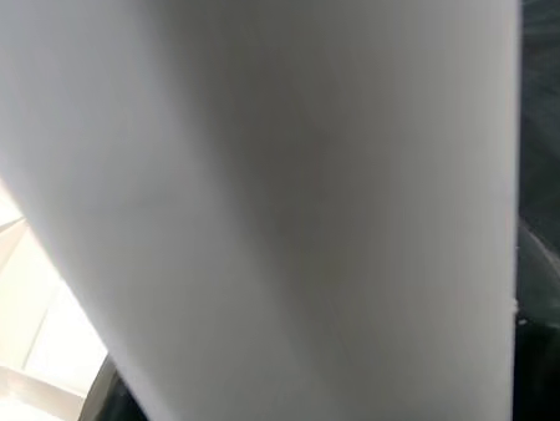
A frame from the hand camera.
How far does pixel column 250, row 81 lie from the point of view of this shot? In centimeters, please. 4.7 centimeters
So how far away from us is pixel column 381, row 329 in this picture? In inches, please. 2.4 inches
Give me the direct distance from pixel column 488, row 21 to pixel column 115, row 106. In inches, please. 1.5 inches
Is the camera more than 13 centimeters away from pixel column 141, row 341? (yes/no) no
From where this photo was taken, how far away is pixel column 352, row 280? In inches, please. 2.2 inches
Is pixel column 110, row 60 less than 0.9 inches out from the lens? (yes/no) no
